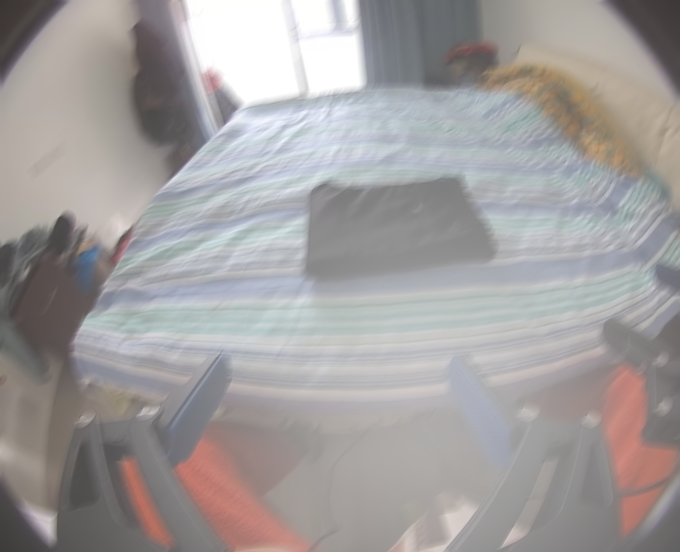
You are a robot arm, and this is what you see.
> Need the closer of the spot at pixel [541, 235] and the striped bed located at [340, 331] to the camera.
The striped bed located at [340, 331].
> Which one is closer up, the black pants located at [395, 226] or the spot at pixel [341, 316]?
The spot at pixel [341, 316].
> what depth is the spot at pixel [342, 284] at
40.3 cm.
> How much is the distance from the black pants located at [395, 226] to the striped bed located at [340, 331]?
21.5 cm.
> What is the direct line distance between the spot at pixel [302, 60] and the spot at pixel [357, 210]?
256.2 cm.
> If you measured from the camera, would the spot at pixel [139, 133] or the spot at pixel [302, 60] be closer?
The spot at pixel [139, 133].
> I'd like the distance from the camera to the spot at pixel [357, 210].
49.1 cm.
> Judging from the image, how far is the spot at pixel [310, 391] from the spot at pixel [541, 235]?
52.7 cm.
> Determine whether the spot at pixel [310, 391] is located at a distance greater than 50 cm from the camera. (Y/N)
N.
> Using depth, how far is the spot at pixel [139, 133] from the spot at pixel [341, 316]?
260.3 cm.
